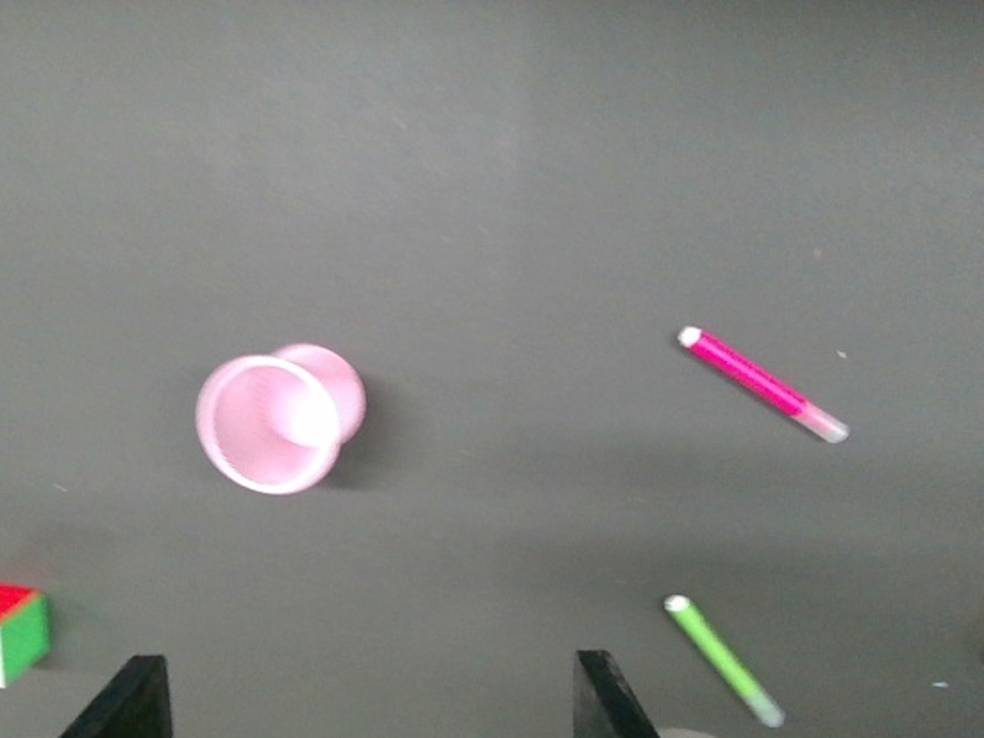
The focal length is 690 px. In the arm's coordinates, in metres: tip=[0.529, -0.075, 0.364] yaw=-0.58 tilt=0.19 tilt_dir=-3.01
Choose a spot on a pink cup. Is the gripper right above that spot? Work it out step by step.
Pink cup: pixel (279, 411)
Where the gripper would land: (475, 416)
Error right in the picture ~ -0.151 m
Error up in the picture ~ 0.004 m
Picture right, in the arm's axes = (cos(yaw), sin(yaw)) = (cos(-0.58), sin(-0.58)) = (0.836, -0.548)
Picture up, in the arm's axes = (-sin(yaw), cos(yaw)) = (0.548, 0.836)
Move = error right * picture right + error up * picture up = -0.151 * (0.836, -0.548) + 0.004 * (0.548, 0.836) = (-0.124, 0.086) m
Goal = tip + move = (0.529, -0.075) + (-0.124, 0.086) = (0.405, 0.011) m
Length of the move = sqrt((-0.124)**2 + 0.086**2) = 0.151 m
Lined up (within 0.02 m)? 0.151 >= 0.02, so no
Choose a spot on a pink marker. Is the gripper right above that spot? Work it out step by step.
Pink marker: pixel (695, 340)
Where the gripper would land: (475, 416)
Error right in the picture ~ 0.153 m
Error up in the picture ~ 0.056 m
Picture right, in the arm's axes = (cos(yaw), sin(yaw)) = (cos(-0.58), sin(-0.58)) = (0.836, -0.548)
Picture up, in the arm's axes = (-sin(yaw), cos(yaw)) = (0.548, 0.836)
Move = error right * picture right + error up * picture up = 0.153 * (0.836, -0.548) + 0.056 * (0.548, 0.836) = (0.159, -0.037) m
Goal = tip + move = (0.529, -0.075) + (0.159, -0.037) = (0.688, -0.112) m
Length of the move = sqrt(0.159**2 + (-0.037)**2) = 0.163 m
Lined up (within 0.02 m)? 0.163 >= 0.02, so no
